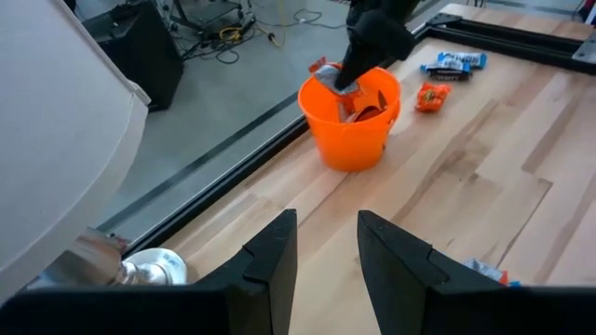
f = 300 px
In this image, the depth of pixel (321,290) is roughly 37 centimeters.
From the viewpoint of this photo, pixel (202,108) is 222 centimeters away.
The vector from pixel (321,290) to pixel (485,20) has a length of 74 centimeters.
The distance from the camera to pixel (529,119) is 49 centimeters.
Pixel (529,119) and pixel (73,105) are 60 centimeters apart.
